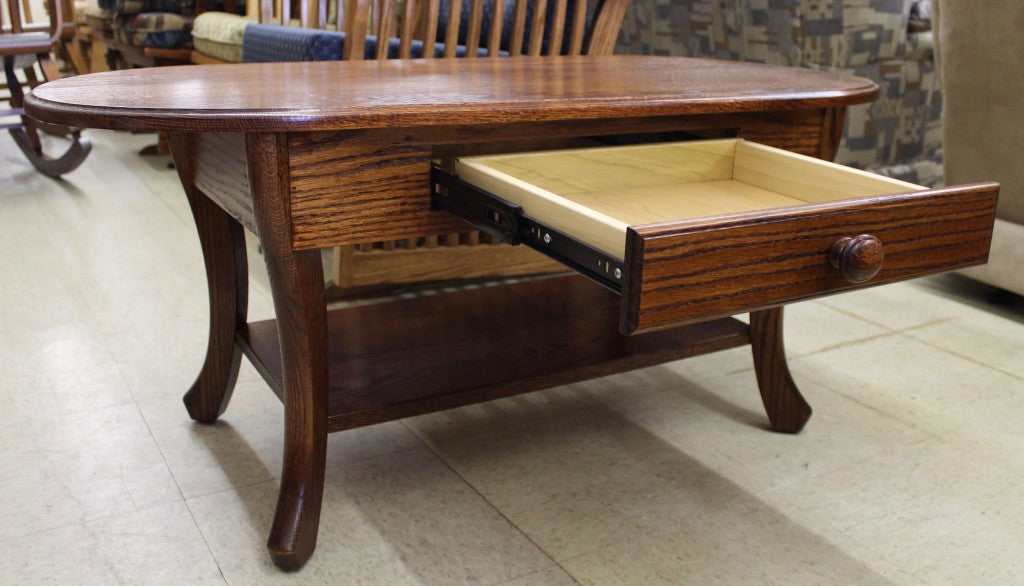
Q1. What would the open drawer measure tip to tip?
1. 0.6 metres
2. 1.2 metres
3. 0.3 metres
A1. 1

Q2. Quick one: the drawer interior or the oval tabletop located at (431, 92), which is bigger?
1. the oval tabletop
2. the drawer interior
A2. 1

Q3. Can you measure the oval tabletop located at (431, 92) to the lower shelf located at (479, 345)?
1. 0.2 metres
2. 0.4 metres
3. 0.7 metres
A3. 2

